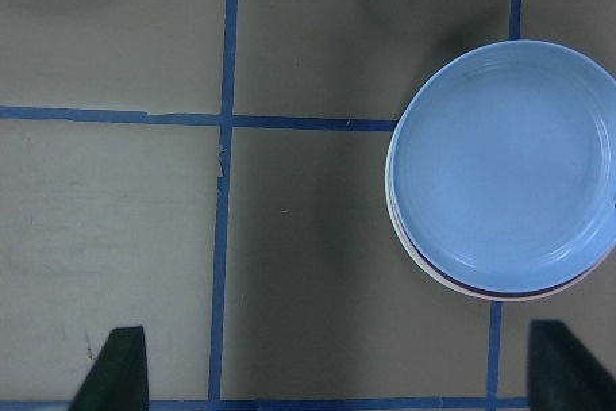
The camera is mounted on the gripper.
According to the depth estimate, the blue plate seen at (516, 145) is 53.3 cm from the camera.
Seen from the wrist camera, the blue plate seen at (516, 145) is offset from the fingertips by 18.2 cm right.
